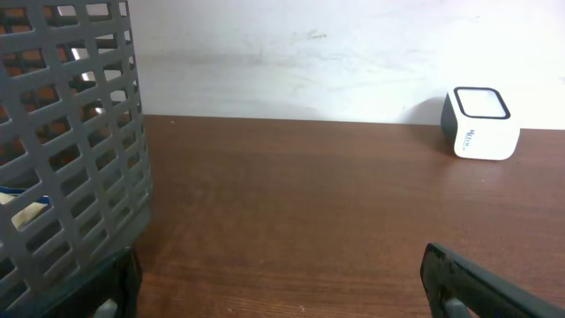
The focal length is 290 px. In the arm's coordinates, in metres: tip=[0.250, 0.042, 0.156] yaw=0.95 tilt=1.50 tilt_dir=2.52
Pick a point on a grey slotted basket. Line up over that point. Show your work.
Grey slotted basket: pixel (75, 160)
Spot straight below the gripper: below the picture
Offset right in the picture ≈ -0.167 m
Offset up in the picture ≈ 0.131 m
Picture right, in the arm's axes = (cos(yaw), sin(yaw)) = (cos(0.95), sin(0.95)) = (0.582, 0.813)
Picture up, in the arm's axes = (-sin(yaw), cos(yaw)) = (-0.813, 0.582)
Move = offset right × picture right + offset up × picture up = -0.167 × (0.582, 0.813) + 0.131 × (-0.813, 0.582) = (-0.204, -0.060) m
Goal = tip + move = (0.250, 0.042) + (-0.204, -0.060) = (0.046, -0.018) m
Length of the move = √((-0.204)² + (-0.060)²) = 0.213 m
Lined up to begin with (within 0.02 m)? 0.213 ≥ 0.02, so no
